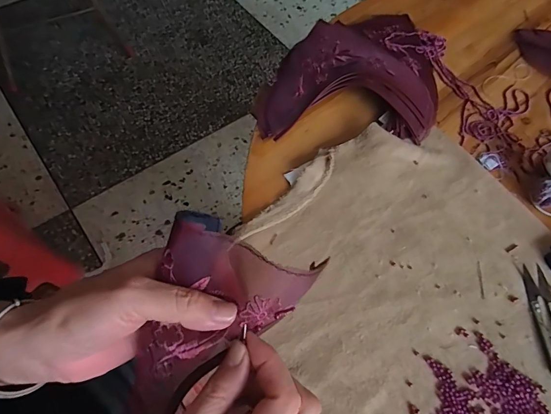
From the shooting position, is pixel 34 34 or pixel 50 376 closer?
pixel 50 376

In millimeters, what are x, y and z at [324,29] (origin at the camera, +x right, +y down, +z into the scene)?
(69, -250, 524)

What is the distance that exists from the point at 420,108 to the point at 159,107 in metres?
1.180

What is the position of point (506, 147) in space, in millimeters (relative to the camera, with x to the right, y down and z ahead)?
(284, -73, 453)

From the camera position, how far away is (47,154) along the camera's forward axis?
1.293m

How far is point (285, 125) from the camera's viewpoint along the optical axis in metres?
0.454

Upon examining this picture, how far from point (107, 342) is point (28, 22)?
6.182ft

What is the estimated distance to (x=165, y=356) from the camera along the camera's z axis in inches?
9.02

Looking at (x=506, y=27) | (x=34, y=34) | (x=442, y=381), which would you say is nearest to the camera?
(x=442, y=381)

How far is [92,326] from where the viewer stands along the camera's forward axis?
0.206 metres

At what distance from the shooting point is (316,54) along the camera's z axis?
1.619 feet

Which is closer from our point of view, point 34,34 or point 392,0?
point 392,0

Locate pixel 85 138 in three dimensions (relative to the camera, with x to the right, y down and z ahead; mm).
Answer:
(-668, -240, 1341)

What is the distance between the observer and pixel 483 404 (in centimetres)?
31.2

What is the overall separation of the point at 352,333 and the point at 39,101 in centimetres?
151.4

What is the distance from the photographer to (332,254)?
0.378 metres

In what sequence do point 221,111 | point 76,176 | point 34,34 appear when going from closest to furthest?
point 76,176 < point 221,111 < point 34,34

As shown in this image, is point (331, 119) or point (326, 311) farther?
point (331, 119)

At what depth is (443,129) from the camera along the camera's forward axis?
466 millimetres

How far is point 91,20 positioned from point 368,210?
5.689 feet

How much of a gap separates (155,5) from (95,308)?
1873mm

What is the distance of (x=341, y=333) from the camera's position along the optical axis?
0.341 meters

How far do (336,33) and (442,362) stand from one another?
1.391 ft
